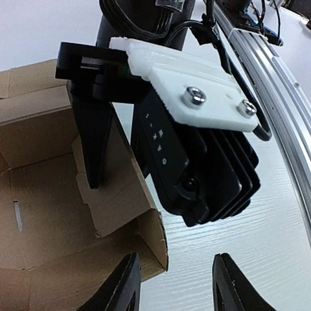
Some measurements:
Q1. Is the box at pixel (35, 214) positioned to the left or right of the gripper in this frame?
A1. I'd say left.

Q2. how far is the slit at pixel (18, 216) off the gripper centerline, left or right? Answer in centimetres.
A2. 14.9 cm left or so.

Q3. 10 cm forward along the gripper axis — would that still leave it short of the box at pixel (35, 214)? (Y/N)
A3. N

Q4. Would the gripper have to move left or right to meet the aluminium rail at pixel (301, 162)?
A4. Hmm, right.

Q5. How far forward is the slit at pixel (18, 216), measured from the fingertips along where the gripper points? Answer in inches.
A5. Approx. 2.3 in.

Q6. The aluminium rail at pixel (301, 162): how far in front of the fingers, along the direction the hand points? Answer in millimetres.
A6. Something like 189 mm.

